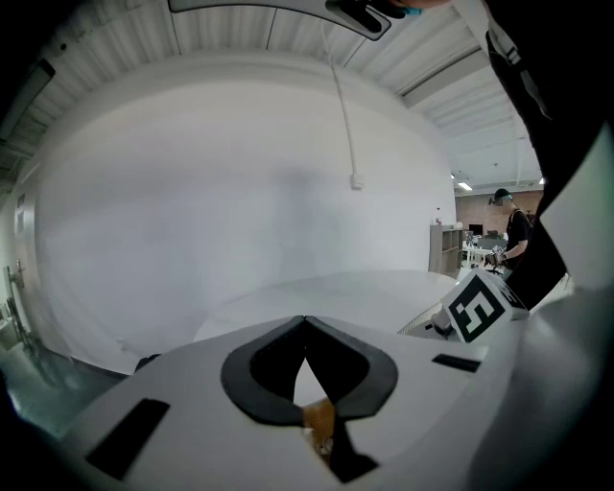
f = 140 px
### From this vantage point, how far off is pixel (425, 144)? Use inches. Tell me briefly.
Close to 40.0 inches.

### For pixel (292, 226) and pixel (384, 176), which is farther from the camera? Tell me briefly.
Pixel (384, 176) sits farther back.

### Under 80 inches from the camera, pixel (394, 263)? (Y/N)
Y

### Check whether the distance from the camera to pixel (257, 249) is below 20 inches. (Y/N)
N

